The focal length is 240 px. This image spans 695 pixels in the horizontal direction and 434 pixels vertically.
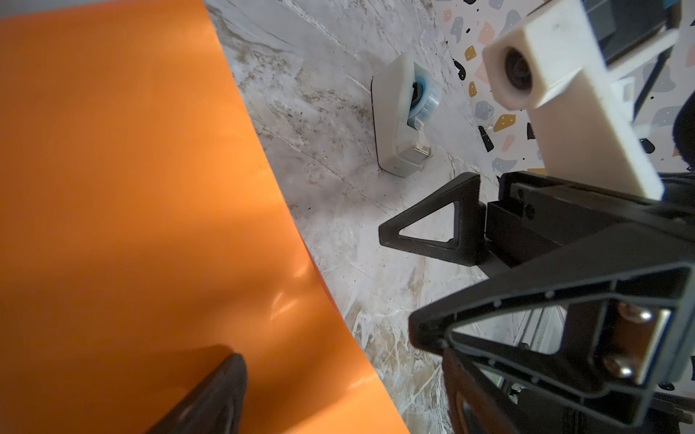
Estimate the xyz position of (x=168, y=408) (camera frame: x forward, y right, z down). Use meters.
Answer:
(0.084, -0.060, 0.059)

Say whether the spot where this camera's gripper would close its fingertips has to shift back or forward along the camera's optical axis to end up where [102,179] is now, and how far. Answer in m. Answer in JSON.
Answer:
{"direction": "back", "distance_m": 0.019}

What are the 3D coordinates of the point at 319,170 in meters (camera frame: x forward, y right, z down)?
(0.224, -0.023, -0.047)

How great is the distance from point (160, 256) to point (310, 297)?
0.06 metres

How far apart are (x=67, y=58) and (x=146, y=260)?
5.8 cm

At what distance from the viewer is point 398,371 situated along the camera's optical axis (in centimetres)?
23.6

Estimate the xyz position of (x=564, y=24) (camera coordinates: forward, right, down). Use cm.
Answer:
(8.4, 7.7, -6.6)

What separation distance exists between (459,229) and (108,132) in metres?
0.18

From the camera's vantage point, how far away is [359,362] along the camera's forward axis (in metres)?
0.12

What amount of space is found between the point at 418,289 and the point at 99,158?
0.27 meters

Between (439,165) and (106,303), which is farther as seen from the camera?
(439,165)

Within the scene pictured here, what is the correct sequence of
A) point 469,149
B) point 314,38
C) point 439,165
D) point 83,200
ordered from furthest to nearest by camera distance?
point 469,149
point 439,165
point 314,38
point 83,200

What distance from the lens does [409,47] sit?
362mm

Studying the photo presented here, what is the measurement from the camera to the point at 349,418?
12.0cm

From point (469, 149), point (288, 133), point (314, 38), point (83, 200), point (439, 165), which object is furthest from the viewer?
point (469, 149)

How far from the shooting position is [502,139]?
49.5 cm

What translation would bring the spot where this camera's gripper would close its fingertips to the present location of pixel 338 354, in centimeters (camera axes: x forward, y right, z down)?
(2.2, -0.2, 0.8)

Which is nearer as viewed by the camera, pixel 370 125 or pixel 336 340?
pixel 336 340

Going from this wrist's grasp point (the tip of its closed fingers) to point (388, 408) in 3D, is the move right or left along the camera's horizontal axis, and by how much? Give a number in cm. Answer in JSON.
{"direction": "right", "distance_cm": 2.4}

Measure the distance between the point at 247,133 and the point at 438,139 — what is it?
0.33m

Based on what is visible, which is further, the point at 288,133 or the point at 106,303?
the point at 288,133

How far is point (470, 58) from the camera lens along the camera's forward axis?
47.9cm

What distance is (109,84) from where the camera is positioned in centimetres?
7.4

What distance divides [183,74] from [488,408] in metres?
0.13

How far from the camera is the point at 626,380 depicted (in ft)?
0.25

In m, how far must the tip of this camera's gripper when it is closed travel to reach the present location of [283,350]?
0.03

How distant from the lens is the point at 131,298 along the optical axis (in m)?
0.08
